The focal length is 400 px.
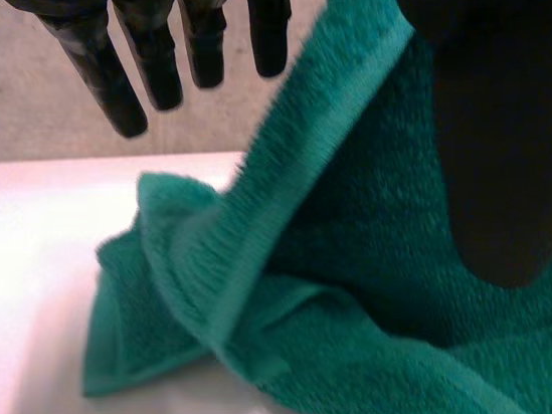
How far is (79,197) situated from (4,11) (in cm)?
27.8

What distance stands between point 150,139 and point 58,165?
140 millimetres

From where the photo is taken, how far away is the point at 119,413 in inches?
9.43

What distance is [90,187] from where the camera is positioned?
0.499 metres

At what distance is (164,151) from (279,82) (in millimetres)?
230

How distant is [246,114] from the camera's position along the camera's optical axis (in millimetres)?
694

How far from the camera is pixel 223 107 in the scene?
673 millimetres

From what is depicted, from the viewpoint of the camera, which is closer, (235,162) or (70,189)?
(70,189)

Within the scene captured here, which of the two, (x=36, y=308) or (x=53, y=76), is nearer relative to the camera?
(x=36, y=308)

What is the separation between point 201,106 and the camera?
2.161 ft

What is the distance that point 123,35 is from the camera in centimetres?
58.1

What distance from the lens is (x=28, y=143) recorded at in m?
0.579

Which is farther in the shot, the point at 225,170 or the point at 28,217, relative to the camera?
the point at 225,170

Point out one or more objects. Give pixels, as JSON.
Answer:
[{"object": "towel", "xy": [361, 306]}]

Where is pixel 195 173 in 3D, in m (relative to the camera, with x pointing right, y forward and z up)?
(-0.118, 0.584, 0.049)

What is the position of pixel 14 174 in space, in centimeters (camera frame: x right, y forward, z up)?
(-34.6, 52.5, 4.3)

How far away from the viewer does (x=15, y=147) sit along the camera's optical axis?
0.574 meters

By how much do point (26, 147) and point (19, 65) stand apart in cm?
11.2
